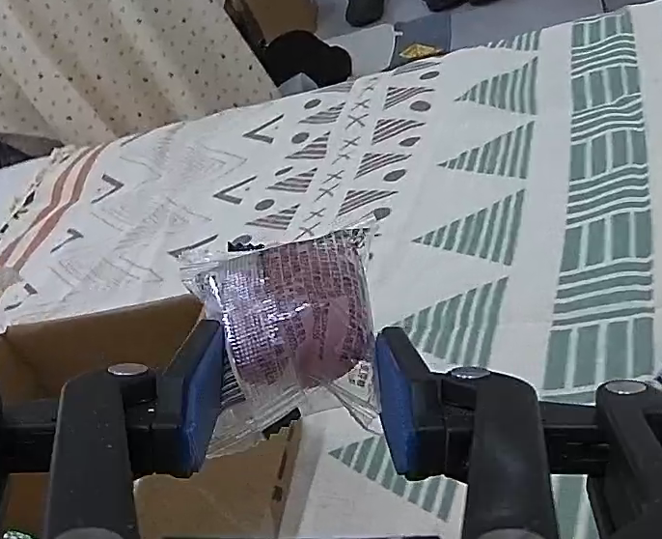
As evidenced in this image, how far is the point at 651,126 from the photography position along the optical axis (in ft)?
1.408

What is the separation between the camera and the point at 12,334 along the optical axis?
14.65 inches

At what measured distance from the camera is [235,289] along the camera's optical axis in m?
0.140

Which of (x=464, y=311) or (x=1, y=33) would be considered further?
(x=1, y=33)

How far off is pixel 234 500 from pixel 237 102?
2.703 ft

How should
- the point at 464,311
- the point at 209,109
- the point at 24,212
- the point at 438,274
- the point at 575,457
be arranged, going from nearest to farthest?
the point at 575,457 → the point at 464,311 → the point at 438,274 → the point at 24,212 → the point at 209,109

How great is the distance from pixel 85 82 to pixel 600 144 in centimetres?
73.1

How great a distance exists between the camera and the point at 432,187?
49.6 cm

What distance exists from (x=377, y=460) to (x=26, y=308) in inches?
16.25

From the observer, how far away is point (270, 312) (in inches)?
5.40

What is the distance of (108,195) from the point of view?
2.399 ft

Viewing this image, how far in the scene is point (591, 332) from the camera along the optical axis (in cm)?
33.9

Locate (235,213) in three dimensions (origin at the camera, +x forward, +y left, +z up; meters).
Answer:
(0.598, 0.079, 0.046)

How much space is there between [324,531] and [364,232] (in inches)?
8.93

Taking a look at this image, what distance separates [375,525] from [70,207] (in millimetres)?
566

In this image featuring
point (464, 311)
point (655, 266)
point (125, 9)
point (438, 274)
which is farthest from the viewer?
point (125, 9)

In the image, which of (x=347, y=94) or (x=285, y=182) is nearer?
(x=285, y=182)

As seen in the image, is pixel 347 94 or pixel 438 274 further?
pixel 347 94

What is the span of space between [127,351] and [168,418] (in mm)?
270

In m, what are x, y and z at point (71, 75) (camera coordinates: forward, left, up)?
(0.921, 0.357, 0.260)

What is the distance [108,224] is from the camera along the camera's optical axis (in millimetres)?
677

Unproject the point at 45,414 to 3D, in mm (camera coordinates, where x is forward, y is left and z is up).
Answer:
(95, 40, -21)

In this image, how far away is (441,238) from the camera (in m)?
0.449
